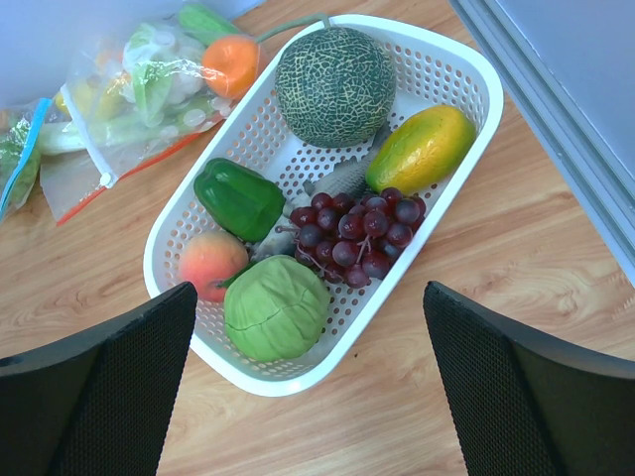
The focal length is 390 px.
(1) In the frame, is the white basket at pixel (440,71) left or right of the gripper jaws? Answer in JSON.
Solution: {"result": "right"}
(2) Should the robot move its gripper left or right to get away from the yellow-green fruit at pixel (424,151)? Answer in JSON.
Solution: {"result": "left"}
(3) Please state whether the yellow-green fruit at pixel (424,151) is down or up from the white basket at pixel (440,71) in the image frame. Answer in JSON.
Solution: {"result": "down"}
